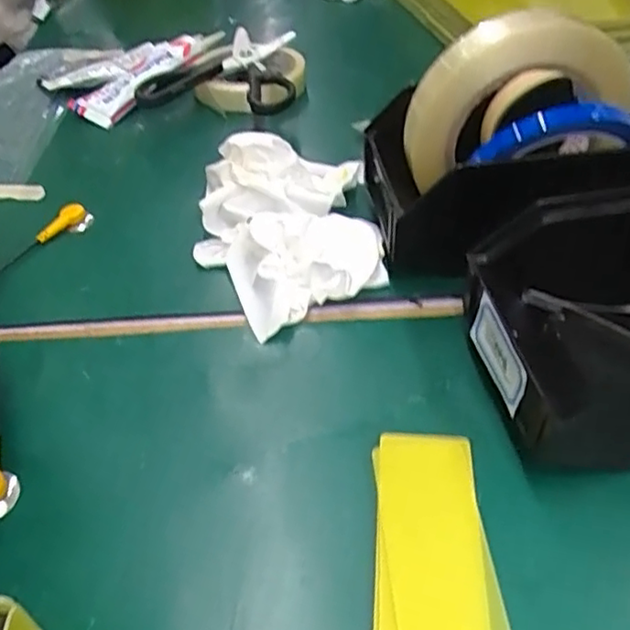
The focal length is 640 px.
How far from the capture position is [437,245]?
0.373m

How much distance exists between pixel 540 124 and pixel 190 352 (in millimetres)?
211

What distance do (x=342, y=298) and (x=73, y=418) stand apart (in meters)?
0.154

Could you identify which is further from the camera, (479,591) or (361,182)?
(361,182)

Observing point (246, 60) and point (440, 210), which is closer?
point (440, 210)

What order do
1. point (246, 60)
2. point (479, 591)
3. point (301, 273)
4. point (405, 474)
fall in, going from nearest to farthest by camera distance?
point (479, 591), point (405, 474), point (301, 273), point (246, 60)

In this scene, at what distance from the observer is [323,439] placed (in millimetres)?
304

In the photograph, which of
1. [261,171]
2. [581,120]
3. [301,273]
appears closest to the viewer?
[581,120]

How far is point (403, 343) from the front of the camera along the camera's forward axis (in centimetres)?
34.6

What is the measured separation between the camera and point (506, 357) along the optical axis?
0.933ft

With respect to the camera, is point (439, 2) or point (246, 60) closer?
point (246, 60)

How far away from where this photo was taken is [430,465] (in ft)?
0.928

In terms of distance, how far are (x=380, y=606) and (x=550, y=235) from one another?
183mm

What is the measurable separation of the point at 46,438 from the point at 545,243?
0.843ft

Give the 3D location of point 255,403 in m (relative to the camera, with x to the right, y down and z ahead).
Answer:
(-0.030, 0.044, 0.323)

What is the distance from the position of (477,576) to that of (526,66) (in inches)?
9.92

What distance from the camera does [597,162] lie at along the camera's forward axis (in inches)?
13.23

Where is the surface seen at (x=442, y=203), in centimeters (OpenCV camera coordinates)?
(6.9, -6.0, 35.3)

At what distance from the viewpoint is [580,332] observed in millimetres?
331

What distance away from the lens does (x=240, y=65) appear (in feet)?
1.904

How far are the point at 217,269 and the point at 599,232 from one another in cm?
21.0

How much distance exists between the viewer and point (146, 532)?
0.900 ft

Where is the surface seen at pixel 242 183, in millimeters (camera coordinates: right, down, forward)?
(-48, -87, 424)
